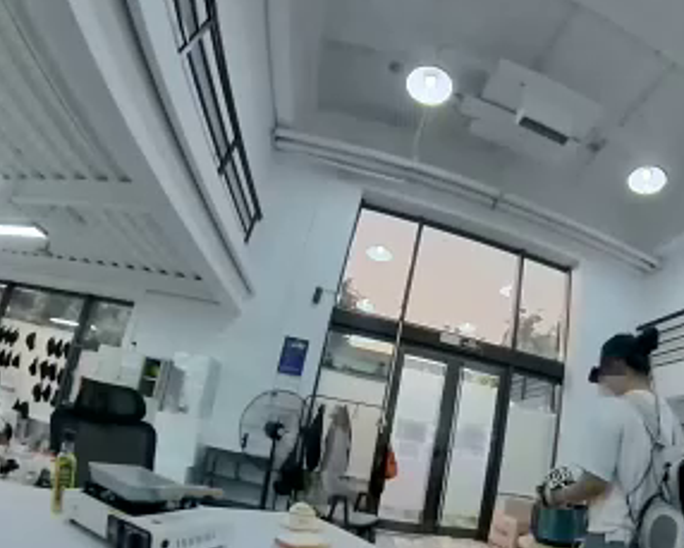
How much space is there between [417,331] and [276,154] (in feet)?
10.97

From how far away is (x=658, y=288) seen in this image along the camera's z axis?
4.56 m

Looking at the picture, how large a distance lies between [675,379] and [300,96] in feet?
21.31

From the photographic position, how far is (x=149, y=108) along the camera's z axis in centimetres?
215.7

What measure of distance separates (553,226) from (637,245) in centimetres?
171.9

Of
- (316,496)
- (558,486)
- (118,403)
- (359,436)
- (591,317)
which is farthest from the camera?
(591,317)

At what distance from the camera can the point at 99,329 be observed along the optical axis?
4719 millimetres

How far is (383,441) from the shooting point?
4019 millimetres

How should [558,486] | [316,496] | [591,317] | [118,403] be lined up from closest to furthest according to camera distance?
[558,486], [118,403], [316,496], [591,317]

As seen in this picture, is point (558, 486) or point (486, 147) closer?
point (558, 486)

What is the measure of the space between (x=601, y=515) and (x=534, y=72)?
4.61m

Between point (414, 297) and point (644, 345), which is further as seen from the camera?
point (414, 297)

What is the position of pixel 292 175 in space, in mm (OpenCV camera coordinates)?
(-716, -1418, 5533)

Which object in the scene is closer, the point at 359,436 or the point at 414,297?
the point at 359,436

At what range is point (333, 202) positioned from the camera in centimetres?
539.6

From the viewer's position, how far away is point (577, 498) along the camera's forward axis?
2.924ft

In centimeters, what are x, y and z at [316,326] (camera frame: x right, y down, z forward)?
(-32.0, 63.8, 455.2)

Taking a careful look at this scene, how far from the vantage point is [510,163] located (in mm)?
5324

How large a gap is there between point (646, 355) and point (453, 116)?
15.673 ft

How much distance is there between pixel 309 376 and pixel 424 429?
64.00 inches

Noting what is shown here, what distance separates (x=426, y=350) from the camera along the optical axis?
470.5cm

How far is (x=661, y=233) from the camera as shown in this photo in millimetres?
4805

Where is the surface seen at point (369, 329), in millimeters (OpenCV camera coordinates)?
(347, 705, 4732)
